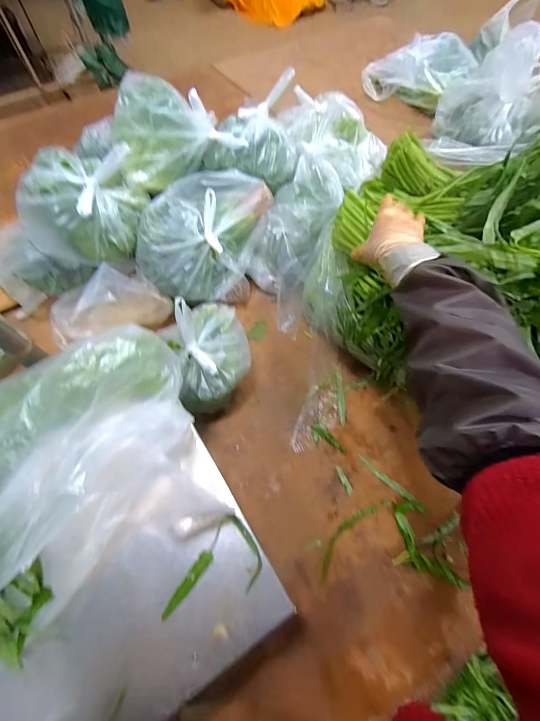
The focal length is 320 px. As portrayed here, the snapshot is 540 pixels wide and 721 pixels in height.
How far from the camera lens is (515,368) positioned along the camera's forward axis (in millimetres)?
250

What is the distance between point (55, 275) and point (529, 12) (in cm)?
172.0

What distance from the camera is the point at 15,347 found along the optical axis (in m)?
0.565

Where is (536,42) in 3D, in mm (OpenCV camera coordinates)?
(664, -792, 796)

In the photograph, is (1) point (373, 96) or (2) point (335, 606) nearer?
(2) point (335, 606)

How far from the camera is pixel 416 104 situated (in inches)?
44.75

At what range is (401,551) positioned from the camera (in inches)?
19.54

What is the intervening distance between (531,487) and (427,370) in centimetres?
11.3

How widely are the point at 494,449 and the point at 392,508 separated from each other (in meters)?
0.363

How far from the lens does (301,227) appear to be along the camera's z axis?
65.0 cm

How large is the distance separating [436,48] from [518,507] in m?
1.569

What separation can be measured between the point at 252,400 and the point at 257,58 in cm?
158.5

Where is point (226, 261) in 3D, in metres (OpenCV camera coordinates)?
(-0.092, -0.208, 0.673)

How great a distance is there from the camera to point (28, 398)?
16.17 inches

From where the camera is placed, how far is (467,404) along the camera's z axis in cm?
25.5

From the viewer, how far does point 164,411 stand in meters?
0.419

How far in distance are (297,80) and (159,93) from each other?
0.913 metres

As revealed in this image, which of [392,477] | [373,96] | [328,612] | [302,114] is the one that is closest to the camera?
[328,612]

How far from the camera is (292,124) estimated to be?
86.1 cm

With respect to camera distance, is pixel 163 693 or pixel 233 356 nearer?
pixel 163 693

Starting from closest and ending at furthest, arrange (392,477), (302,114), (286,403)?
(392,477) < (286,403) < (302,114)

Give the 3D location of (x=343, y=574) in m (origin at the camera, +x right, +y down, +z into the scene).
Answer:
(0.112, 0.325, 0.485)

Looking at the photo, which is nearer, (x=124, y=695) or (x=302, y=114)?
(x=124, y=695)
